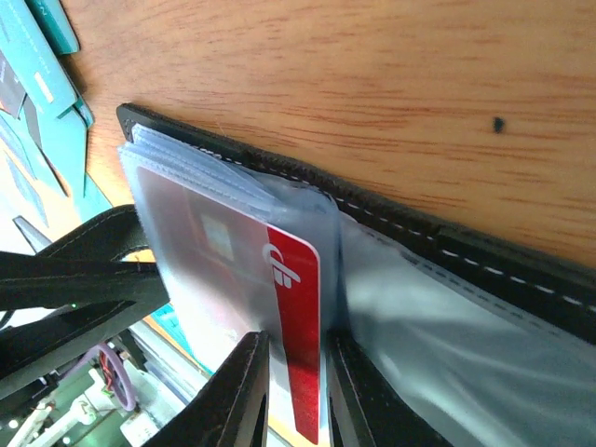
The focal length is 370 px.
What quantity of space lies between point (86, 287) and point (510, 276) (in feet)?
0.343

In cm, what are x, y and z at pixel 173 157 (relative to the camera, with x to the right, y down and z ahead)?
(-2.8, -1.4, 8.4)

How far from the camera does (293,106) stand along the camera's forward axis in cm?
6.6

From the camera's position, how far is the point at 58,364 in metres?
0.120

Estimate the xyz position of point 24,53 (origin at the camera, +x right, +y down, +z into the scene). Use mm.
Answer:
(-100, -62, 133)

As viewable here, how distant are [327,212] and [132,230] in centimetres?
9.7

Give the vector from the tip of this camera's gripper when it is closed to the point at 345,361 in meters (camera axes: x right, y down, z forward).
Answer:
(0.010, -0.005, -0.022)

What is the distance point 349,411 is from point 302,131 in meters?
0.050

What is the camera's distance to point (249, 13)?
6.2 centimetres

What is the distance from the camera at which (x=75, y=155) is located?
170mm

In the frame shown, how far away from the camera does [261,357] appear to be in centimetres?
8.4

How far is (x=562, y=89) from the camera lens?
0.039m

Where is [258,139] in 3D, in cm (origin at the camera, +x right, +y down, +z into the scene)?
(-0.8, -1.7, 7.7)

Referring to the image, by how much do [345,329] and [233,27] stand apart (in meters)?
0.064

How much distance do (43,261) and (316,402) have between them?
3.27 inches

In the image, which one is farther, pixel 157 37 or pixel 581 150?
pixel 157 37

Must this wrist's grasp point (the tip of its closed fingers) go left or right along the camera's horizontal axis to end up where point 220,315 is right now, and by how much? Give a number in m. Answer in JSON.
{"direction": "left", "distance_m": 0.023}

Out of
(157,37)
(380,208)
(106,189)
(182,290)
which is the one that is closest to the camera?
(380,208)

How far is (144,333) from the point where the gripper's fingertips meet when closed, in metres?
0.273

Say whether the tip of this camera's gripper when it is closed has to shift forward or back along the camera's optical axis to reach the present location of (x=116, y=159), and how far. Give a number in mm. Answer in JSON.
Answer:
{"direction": "forward", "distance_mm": 46}

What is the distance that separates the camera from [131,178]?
0.315 ft

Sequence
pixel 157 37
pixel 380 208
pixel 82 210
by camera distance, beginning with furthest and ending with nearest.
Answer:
1. pixel 82 210
2. pixel 157 37
3. pixel 380 208

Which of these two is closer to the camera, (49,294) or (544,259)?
(544,259)

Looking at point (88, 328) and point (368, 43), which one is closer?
point (368, 43)

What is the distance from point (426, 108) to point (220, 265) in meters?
0.059

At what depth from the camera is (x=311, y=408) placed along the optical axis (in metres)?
0.101

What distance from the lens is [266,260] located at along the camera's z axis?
0.074m
